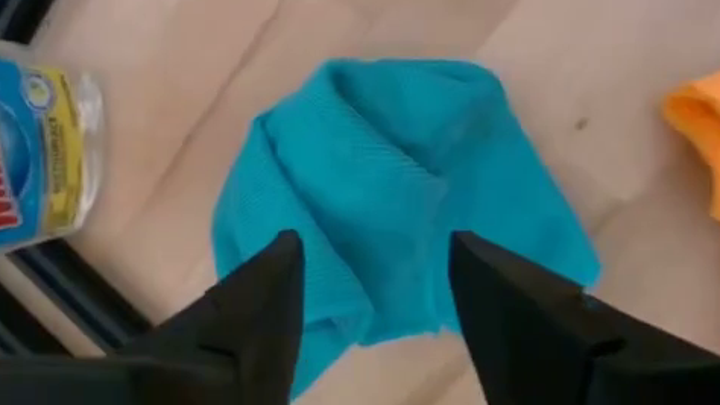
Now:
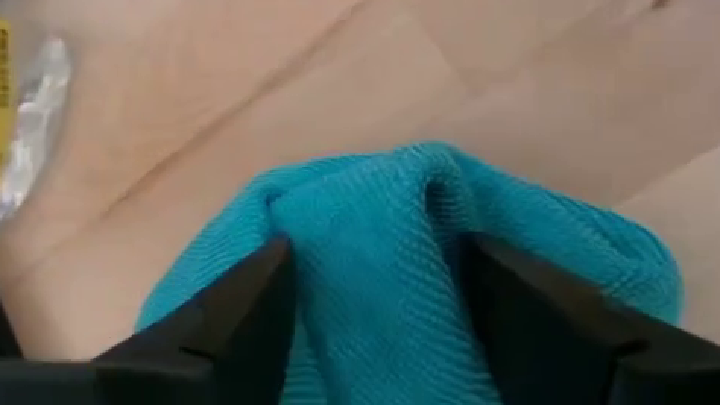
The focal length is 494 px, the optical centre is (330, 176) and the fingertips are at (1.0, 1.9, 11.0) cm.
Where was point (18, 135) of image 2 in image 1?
[86, 146]
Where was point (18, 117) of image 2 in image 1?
[83, 133]
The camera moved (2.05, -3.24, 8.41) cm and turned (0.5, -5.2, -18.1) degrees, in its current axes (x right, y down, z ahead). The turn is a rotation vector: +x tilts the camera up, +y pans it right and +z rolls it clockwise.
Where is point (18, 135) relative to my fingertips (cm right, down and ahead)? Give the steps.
Same point in image 1: (86, 146)
Lens distortion: small
Without the rotation = (86, 146) rotated by (-0.5, 5.2, 18.1) degrees = (159, 87)
Shift in x = 159 − 18 = 141 px
Pixels from centre = 159 − 330 = -171 px
Depth = (focal length × move right − pixels from centre × move ahead) / shift = (494 × 2.05 − (-171) × 8.41) / 141 = (1012.7 − (-1438.11)) / 141 = 2450.81 / 141 = 17.4 cm
Right of the camera = (x − centre x) × depth / focal length = (18 − 330) × 17.4 / 494 = -11.0 cm
Down from the camera = (y − centre y) × depth / focal length = (135 − 176) × 17.4 / 494 = -1.4 cm
From the fingertips = (right, down, depth) − fingertips = (-11.0, -1.4, 17.4) − (1.0, 1.9, 11.0) = (-12.0, -3.3, 6.4) cm
Would closing now pinch that exact spot? no
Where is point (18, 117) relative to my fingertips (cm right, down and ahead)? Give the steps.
Same point in image 1: (83, 133)
Lens distortion: small
Without the rotation = (83, 133) rotated by (-0.5, 5.2, 18.1) degrees = (160, 74)
Shift in x = 160 − 18 = 142 px
Pixels from centre = 160 − 330 = -170 px
Depth = (focal length × move right − pixels from centre × move ahead) / shift = (494 × 2.05 − (-170) × 8.41) / 142 = (1012.7 − (-1429.7)) / 142 = 2442.4 / 142 = 17.2 cm
Right of the camera = (x − centre x) × depth / focal length = (18 − 330) × 17.2 / 494 = -10.9 cm
Down from the camera = (y − centre y) × depth / focal length = (117 − 176) × 17.2 / 494 = -2.1 cm
From the fingertips = (right, down, depth) − fingertips = (-10.9, -2.1, 17.2) − (1.0, 1.9, 11.0) = (-11.9, -4.0, 6.2) cm
Would closing now pinch that exact spot? no
